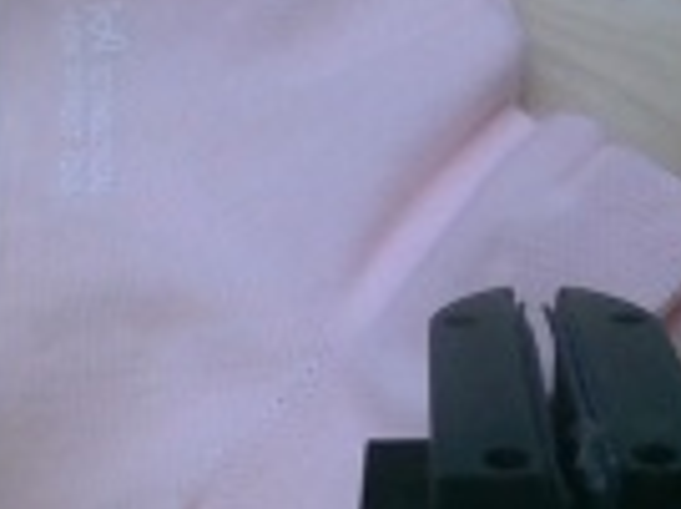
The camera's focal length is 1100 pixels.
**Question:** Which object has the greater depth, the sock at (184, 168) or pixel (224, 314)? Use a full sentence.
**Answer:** When the sock at (184, 168) and pixel (224, 314) are compared by camera distance, the farther is the sock at (184, 168).

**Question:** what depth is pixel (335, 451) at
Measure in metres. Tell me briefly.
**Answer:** Pixel (335, 451) lies at roughly 0.119m from the camera.

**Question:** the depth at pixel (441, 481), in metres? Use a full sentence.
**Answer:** Relative to the camera, pixel (441, 481) sits at a depth of 0.075m.

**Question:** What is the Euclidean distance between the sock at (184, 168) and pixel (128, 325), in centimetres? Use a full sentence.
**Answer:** Taking depth into account, the sock at (184, 168) and pixel (128, 325) are 3.3cm apart.

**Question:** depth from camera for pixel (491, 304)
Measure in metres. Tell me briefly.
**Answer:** In this image, the depth of pixel (491, 304) is roughly 0.100m.

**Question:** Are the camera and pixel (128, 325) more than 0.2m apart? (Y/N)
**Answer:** N

